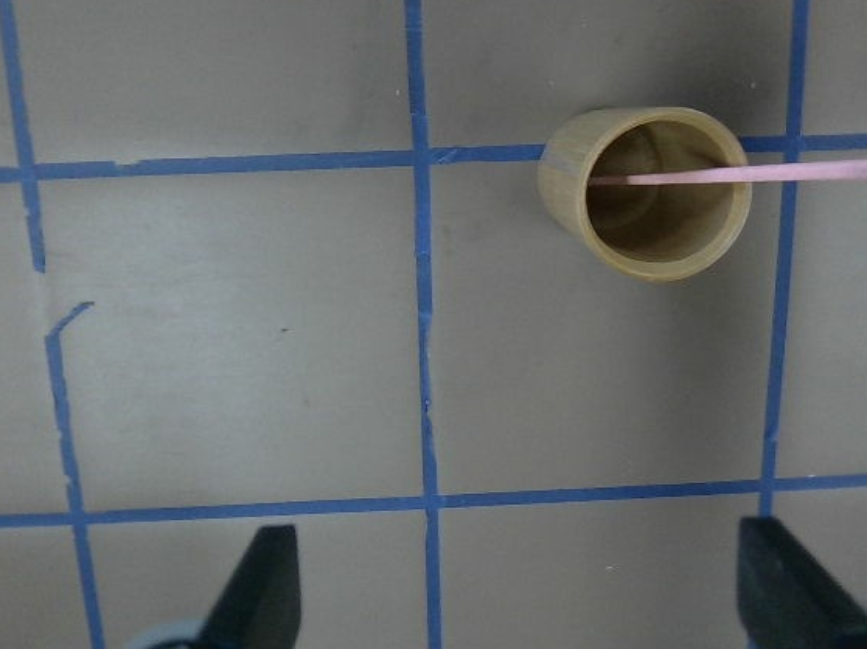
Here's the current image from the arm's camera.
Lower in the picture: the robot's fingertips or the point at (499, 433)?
the robot's fingertips
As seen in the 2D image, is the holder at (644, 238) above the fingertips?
yes
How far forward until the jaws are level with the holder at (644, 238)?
26.4 cm
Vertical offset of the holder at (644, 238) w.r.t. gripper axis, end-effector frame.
up: 5.6 cm
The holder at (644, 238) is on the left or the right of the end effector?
right
